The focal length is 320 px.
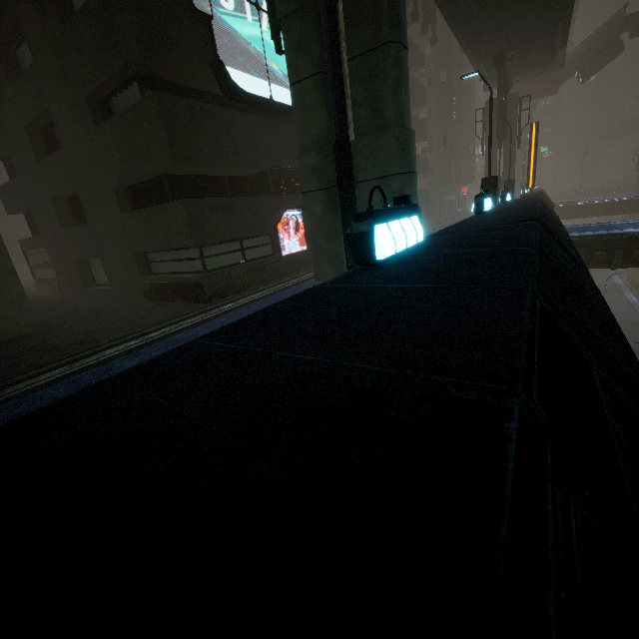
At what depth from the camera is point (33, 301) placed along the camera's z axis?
1848 centimetres

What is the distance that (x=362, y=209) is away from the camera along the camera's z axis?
5578 millimetres

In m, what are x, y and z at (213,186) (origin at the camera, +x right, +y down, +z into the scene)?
(-4.26, -5.34, 12.79)

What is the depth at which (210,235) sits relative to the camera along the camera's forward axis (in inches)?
442

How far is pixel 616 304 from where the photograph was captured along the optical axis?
125 ft

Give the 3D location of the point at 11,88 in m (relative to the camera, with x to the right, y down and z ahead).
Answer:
(-13.41, -10.06, 13.91)

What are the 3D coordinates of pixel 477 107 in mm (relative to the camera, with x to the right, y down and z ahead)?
(35848, -48062, 72375)

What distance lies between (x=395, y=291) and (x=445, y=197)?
147ft

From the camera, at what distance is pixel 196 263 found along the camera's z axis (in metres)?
11.8

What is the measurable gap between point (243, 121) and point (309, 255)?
247 inches

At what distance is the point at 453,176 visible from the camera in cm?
3784

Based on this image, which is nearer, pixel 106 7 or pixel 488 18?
pixel 106 7

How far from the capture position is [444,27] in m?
32.8

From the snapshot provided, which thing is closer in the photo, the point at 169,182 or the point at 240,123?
the point at 169,182

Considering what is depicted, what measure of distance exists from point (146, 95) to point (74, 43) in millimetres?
3109

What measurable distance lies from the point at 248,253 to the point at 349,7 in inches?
367

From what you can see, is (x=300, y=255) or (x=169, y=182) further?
(x=300, y=255)

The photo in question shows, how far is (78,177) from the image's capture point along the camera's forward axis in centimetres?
1330

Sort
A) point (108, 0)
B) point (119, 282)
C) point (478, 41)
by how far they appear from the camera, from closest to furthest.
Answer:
1. point (108, 0)
2. point (119, 282)
3. point (478, 41)

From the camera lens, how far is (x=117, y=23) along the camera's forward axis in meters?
9.30

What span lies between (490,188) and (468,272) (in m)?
13.8

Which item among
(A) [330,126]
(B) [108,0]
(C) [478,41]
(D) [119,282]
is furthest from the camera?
(C) [478,41]

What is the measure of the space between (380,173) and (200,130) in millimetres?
8347
